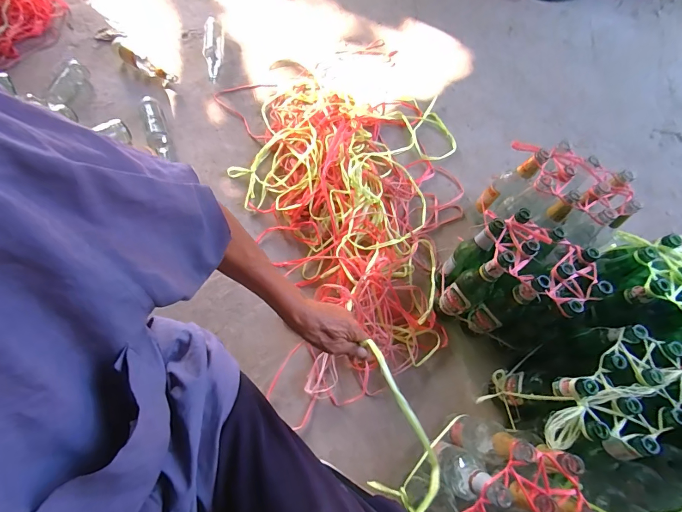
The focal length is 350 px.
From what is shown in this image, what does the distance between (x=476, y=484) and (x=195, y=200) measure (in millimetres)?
542

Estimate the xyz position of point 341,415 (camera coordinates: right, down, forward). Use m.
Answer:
(0.001, 0.337, 0.747)

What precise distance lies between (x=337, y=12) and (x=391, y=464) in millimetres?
1420

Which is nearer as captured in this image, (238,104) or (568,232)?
(568,232)

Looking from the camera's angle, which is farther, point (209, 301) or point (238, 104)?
point (238, 104)

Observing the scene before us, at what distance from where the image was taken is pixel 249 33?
1.215m

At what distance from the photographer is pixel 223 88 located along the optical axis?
112.0 centimetres

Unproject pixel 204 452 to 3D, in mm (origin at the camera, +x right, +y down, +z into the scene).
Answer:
(-137, 198, 356)

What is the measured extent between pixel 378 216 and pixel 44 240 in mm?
756

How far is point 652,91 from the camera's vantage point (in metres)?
1.145

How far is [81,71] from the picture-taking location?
1073 millimetres

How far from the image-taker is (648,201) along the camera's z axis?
39.08 inches

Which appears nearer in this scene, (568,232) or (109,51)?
(568,232)

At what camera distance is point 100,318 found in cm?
21.3

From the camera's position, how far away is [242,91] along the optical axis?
3.689ft

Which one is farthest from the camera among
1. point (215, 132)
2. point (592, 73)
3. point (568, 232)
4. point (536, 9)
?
point (536, 9)

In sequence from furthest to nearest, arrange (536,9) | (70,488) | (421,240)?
1. (536,9)
2. (421,240)
3. (70,488)

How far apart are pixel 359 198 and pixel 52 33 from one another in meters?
1.157

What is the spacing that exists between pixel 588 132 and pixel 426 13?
69.8cm

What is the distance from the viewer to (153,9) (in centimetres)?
124.7

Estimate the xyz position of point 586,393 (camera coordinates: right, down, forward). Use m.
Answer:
(0.373, 0.209, 0.536)

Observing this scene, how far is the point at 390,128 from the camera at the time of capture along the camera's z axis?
42.00 inches

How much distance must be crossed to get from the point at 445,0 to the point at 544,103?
55.1 cm
